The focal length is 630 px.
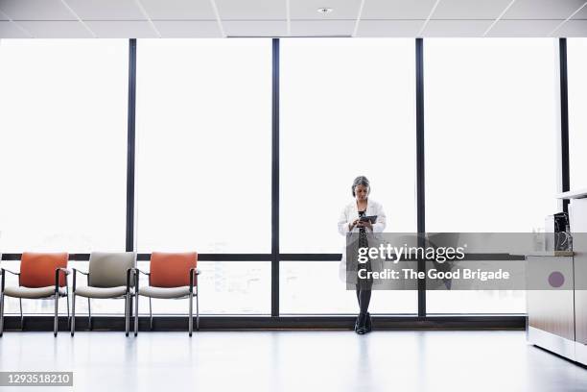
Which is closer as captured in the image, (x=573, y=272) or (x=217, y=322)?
(x=573, y=272)

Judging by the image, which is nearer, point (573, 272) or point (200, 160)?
point (573, 272)

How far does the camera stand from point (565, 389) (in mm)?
3830

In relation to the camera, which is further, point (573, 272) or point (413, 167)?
point (413, 167)

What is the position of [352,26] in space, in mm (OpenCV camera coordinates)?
(567, -1628, 6016)

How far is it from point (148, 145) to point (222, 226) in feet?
3.91

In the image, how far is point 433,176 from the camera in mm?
6770

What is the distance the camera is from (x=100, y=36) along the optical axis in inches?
245

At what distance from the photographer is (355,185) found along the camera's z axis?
20.3 ft

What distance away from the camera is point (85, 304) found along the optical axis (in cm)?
658

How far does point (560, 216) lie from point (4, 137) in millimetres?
5596

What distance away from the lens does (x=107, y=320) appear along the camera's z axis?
650cm

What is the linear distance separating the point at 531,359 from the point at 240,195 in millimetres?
3336

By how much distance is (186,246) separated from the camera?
6.68m

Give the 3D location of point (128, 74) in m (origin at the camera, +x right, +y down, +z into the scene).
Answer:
(-1.79, -1.31, 6.78)

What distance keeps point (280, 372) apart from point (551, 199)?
393cm

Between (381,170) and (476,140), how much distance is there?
109cm

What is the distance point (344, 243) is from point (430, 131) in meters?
1.59

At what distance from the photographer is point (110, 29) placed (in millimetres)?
6020

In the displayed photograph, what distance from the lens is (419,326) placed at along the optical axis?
21.5 ft

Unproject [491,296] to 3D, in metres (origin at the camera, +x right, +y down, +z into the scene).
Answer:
(2.13, 1.08, 6.72)
